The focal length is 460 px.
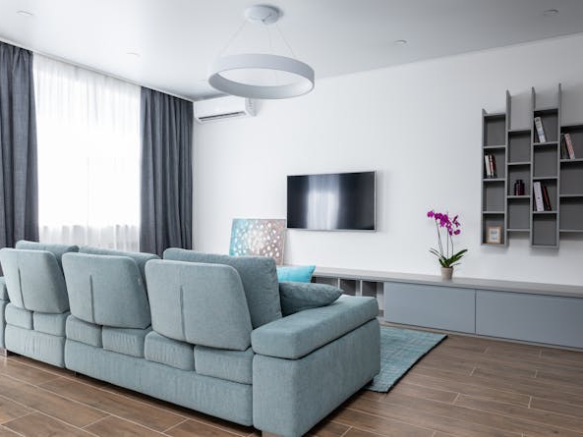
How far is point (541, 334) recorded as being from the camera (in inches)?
144

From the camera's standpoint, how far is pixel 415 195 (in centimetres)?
470

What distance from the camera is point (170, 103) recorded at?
604 centimetres

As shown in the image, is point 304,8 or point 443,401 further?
point 304,8

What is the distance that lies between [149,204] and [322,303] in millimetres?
3736

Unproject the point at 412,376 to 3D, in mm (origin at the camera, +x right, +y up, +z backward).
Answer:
(798, -1044, -3006)

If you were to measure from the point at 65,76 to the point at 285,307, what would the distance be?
3.84 meters

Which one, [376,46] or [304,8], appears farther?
[376,46]

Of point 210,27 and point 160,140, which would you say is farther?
point 160,140

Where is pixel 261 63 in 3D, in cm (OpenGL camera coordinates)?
(-20, 100, -293)

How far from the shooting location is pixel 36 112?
4.52 metres

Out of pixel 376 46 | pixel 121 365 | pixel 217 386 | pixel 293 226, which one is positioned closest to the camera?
pixel 217 386

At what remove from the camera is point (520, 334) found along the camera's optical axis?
3748mm

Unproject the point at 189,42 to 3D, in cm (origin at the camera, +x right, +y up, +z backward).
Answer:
(-95, 164, -425)

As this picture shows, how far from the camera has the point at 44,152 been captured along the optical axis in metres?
4.59

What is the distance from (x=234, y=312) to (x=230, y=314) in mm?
24

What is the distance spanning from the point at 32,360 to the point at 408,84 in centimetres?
418

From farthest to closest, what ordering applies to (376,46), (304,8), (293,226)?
1. (293,226)
2. (376,46)
3. (304,8)

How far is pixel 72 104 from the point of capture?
4891 millimetres

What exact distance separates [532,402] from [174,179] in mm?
4804

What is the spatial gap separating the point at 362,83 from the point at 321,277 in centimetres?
217

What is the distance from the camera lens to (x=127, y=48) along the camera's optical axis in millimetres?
4426

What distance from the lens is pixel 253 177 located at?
5.88 meters
